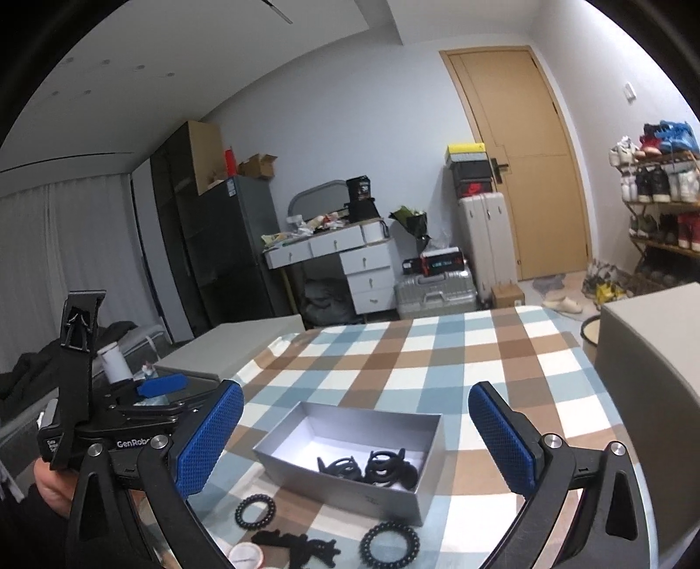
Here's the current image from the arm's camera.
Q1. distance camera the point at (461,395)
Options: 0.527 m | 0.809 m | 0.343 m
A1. 0.343 m

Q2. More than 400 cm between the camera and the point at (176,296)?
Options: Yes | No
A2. No

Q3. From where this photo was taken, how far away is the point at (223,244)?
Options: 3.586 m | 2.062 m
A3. 2.062 m

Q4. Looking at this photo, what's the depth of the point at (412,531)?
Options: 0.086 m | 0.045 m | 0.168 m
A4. 0.168 m

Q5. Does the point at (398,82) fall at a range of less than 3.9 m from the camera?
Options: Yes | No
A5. Yes

